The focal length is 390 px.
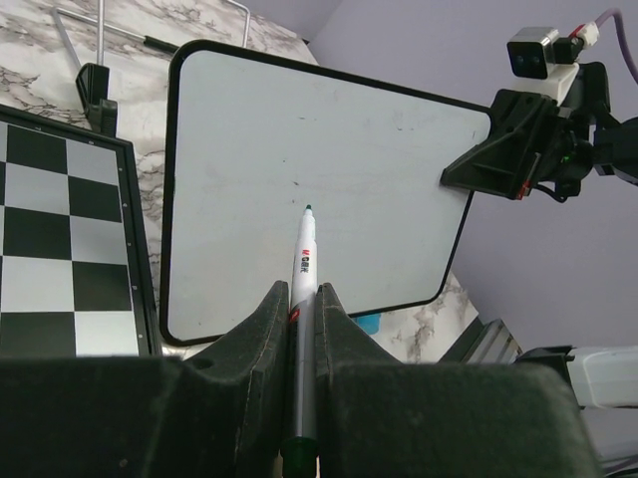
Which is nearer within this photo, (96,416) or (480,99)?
(96,416)

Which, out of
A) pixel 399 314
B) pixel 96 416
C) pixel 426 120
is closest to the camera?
pixel 96 416

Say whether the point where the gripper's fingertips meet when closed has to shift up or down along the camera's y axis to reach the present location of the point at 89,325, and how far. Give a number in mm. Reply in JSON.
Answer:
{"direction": "down", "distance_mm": 31}

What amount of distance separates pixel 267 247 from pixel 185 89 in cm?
12.4

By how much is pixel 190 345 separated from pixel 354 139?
0.20 m

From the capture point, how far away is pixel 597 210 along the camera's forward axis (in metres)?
0.64

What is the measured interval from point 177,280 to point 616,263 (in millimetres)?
694

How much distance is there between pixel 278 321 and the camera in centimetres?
10.6

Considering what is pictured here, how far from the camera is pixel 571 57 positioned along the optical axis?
359 mm

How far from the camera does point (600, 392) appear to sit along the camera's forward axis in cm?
39.8

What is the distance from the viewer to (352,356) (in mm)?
82

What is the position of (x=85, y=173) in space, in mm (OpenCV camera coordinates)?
(-177, -53, 290)

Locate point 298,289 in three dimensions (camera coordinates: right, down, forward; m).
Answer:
(-0.008, 0.016, 0.138)

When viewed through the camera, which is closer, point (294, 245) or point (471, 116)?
point (294, 245)

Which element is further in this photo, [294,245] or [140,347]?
[294,245]

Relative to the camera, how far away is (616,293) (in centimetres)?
64.5

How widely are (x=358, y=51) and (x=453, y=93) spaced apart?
241mm

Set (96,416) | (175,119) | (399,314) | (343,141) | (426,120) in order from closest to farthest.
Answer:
(96,416)
(175,119)
(343,141)
(426,120)
(399,314)

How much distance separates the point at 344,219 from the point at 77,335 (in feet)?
0.68

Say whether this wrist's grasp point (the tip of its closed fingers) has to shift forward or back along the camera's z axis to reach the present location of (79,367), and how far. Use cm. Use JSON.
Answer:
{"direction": "back", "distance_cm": 11.6}

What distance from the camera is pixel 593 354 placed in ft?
1.34

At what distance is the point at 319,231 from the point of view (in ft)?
1.05

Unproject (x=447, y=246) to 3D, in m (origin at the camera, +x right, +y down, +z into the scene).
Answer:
(0.133, 0.003, 0.414)

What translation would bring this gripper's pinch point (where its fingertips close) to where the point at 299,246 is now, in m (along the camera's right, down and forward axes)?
(-0.003, -0.018, 0.022)

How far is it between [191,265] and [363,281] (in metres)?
0.16

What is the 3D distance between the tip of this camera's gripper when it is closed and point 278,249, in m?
0.16

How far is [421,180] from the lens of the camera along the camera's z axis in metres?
0.36
